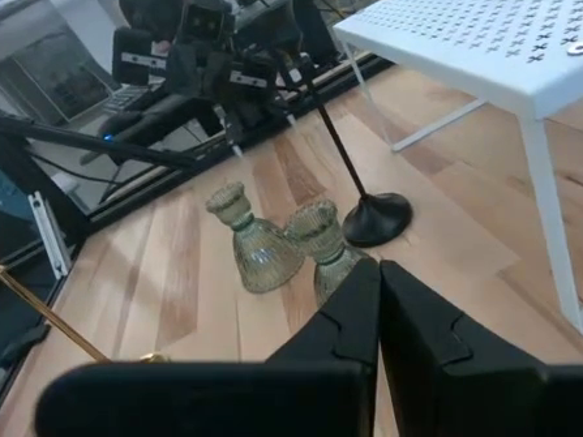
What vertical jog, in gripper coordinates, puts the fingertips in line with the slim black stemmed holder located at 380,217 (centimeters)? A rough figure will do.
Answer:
down 9 centimetres
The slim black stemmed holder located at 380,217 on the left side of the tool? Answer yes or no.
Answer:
no
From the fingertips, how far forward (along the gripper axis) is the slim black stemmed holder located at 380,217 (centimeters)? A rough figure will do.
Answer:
26 centimetres
